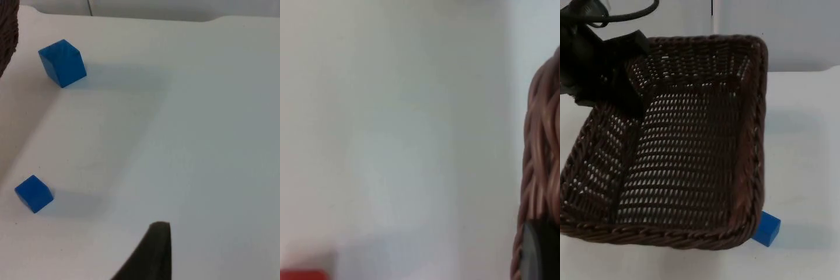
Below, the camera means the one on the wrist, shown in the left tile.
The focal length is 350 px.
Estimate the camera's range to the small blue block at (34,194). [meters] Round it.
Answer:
about 0.43 meters
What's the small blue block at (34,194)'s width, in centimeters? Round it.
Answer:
about 3 centimeters
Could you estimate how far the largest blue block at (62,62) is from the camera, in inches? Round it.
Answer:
about 22 inches
